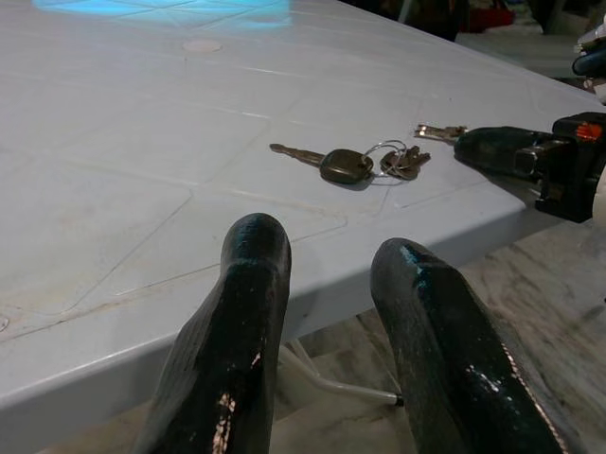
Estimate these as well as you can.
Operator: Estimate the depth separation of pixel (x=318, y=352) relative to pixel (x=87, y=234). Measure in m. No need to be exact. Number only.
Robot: 0.74
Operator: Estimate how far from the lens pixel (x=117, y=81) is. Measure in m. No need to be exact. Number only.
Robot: 0.37
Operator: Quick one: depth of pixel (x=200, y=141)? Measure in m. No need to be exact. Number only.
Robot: 0.29
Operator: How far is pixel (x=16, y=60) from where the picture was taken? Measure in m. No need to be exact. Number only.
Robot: 0.39
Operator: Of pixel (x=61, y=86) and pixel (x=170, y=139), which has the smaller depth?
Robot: pixel (x=170, y=139)
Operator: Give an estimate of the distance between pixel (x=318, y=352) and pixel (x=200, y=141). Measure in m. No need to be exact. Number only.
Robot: 0.77
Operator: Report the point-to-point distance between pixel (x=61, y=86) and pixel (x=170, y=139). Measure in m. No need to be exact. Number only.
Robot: 0.15
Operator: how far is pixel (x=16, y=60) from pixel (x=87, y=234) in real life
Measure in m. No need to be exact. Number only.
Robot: 0.31
